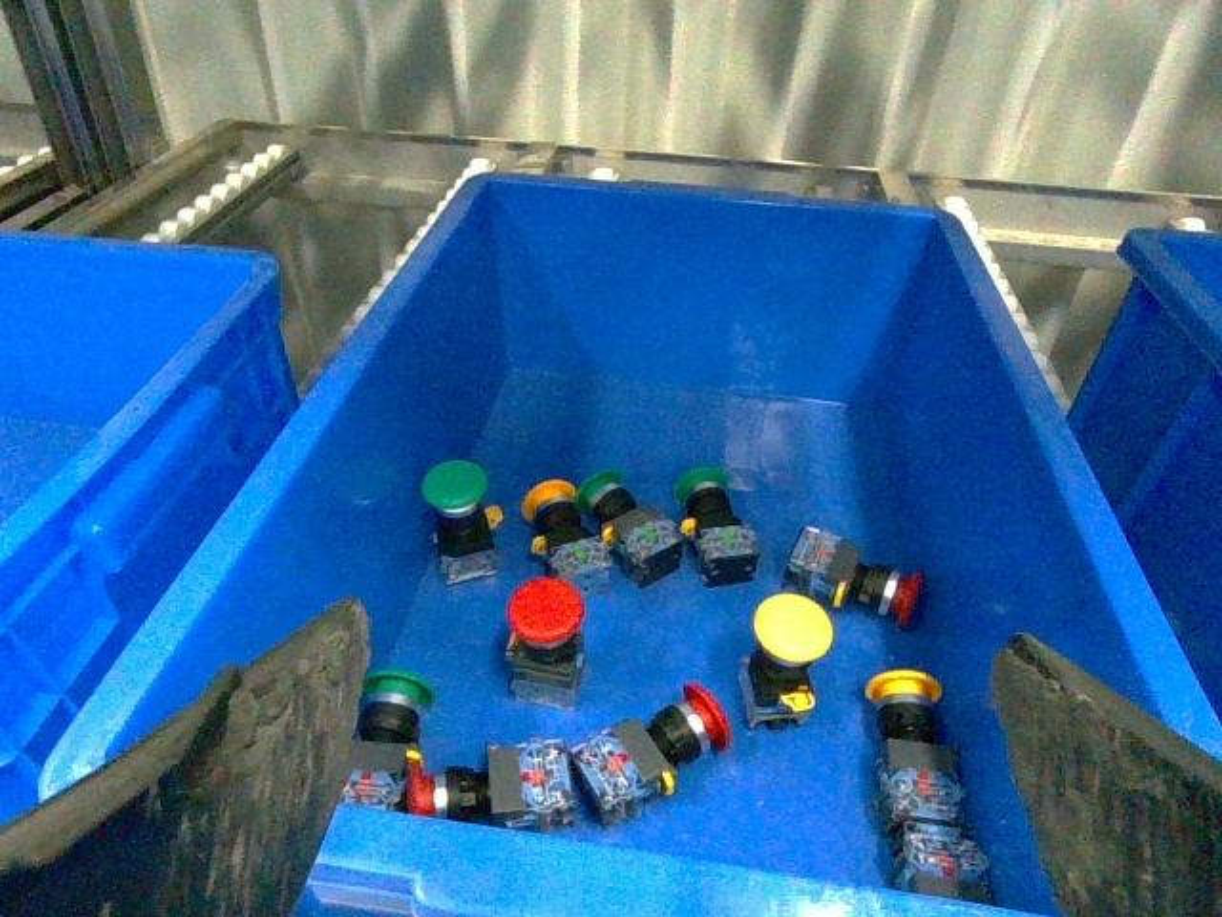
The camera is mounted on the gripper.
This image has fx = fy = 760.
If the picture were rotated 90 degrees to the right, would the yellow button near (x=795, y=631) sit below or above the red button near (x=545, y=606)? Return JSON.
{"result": "below"}
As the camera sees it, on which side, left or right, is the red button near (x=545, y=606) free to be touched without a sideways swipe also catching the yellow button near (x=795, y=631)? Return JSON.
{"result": "left"}
